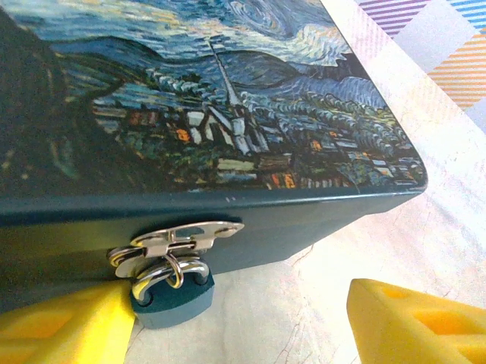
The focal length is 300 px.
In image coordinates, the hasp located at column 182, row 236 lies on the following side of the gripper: left.
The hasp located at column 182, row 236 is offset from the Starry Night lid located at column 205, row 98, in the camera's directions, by 0.004 meters to the left, 0.030 meters down and 0.003 meters back.
